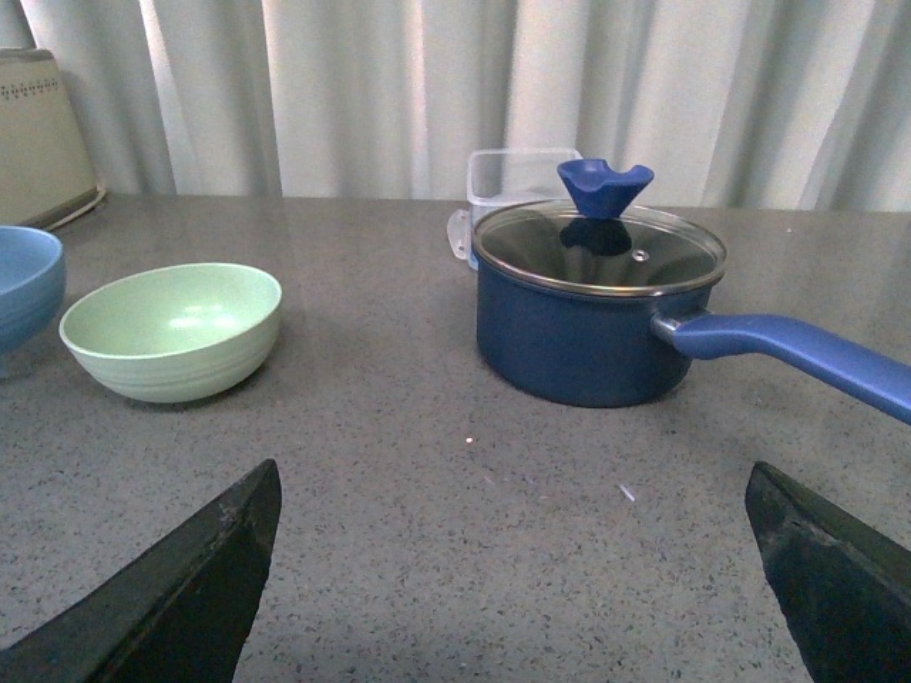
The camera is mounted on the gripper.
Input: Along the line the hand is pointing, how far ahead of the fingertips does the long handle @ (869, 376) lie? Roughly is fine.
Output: 13 centimeters
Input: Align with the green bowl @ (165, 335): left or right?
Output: Left
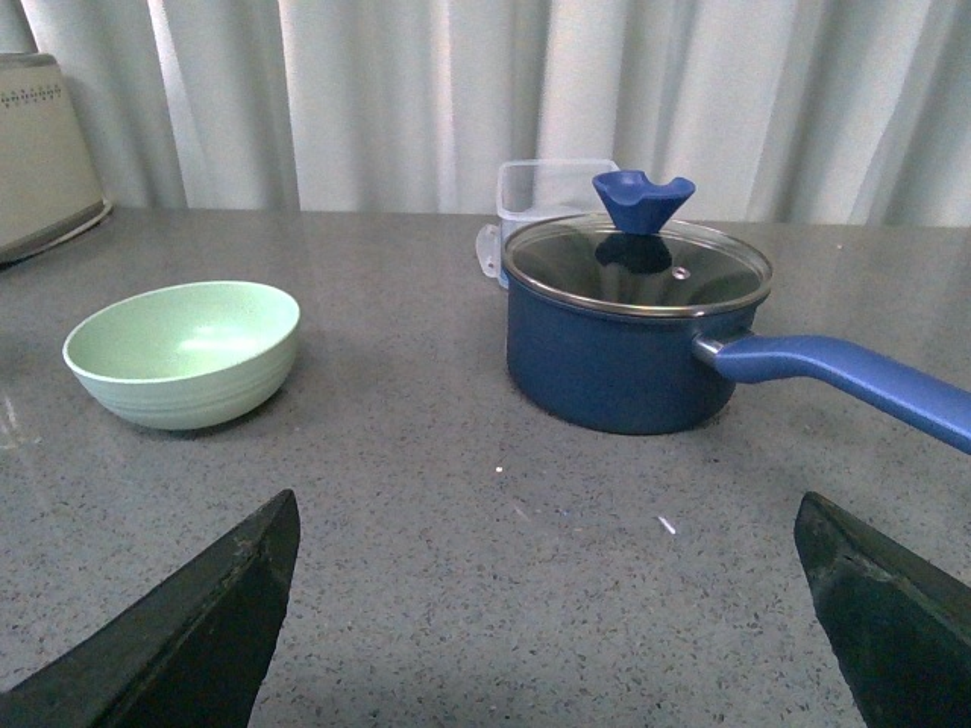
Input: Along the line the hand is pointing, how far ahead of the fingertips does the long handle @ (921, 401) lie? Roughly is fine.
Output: 13 centimeters
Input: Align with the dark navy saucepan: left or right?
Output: Right
